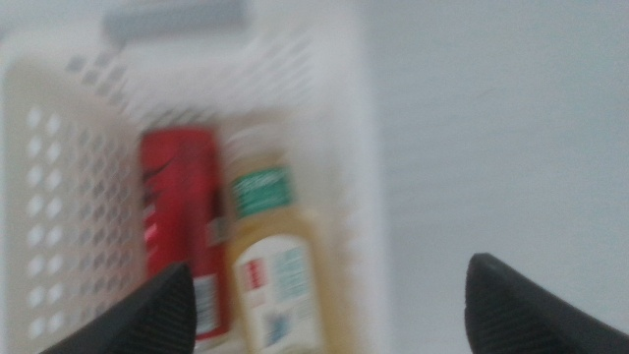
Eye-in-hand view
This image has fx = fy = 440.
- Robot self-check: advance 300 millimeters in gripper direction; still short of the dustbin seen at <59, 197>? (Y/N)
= N
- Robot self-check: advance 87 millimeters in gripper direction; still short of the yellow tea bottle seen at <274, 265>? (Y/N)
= Y
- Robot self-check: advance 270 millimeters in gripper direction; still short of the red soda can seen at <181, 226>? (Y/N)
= N
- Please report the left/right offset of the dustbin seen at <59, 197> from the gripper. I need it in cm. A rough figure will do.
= left 15
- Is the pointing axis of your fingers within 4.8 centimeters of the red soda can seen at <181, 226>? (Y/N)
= N
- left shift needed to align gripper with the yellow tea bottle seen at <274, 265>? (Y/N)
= Y
